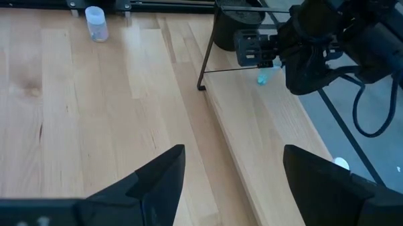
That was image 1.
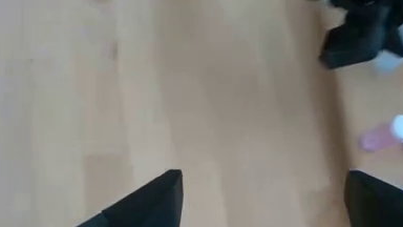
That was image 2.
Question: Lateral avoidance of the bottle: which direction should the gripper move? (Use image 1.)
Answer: Right.

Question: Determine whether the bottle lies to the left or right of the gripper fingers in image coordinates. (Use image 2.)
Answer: Right.

